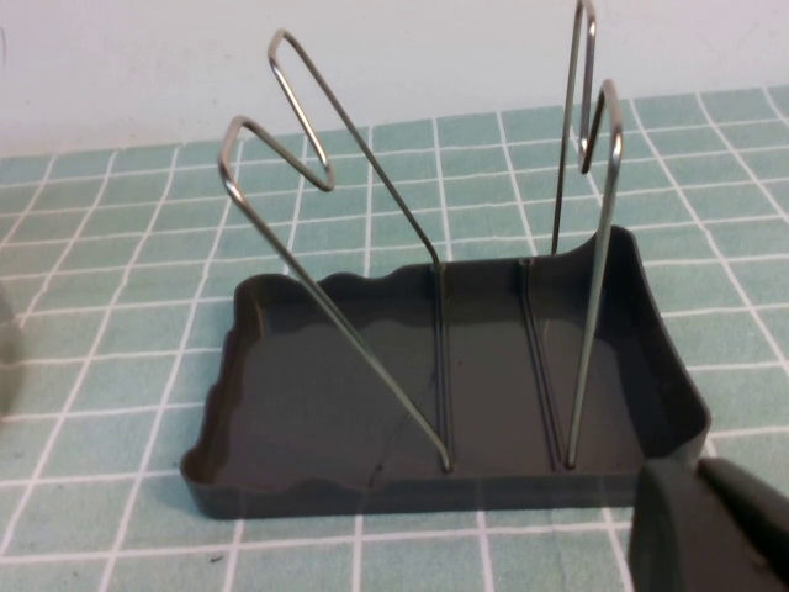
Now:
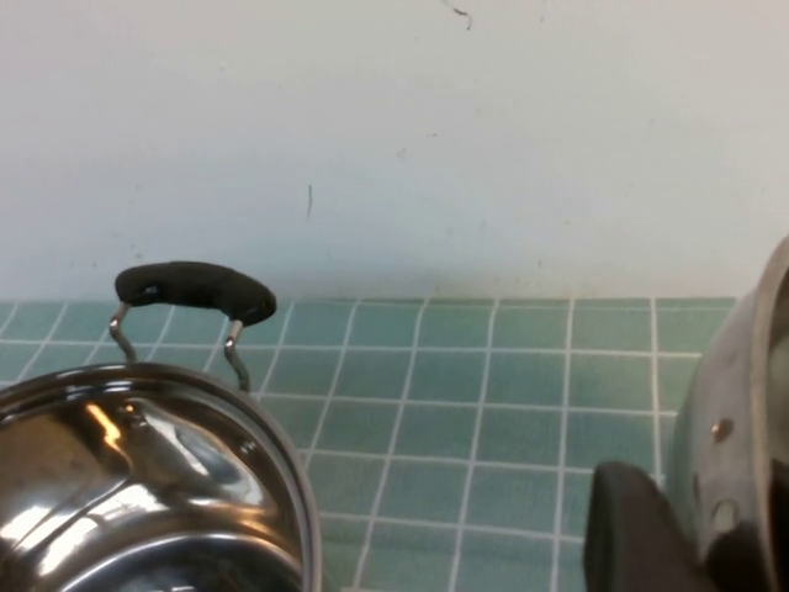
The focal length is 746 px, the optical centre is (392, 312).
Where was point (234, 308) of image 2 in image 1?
out of view
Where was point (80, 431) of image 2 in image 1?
out of view
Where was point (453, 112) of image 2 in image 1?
out of view
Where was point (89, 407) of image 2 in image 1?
out of view
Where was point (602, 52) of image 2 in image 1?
out of view
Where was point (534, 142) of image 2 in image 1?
out of view
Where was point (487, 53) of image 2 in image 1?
out of view
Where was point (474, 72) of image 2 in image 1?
out of view
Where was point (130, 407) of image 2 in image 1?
out of view
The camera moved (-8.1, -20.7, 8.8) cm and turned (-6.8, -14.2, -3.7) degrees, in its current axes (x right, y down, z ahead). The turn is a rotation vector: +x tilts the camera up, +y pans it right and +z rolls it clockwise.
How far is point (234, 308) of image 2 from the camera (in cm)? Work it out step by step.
Same point in image 1: out of view, so can't triangulate
Estimated depth ≈ 32.5 cm
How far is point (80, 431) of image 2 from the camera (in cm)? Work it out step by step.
Same point in image 1: out of view, so can't triangulate
Estimated depth ≈ 36.9 cm
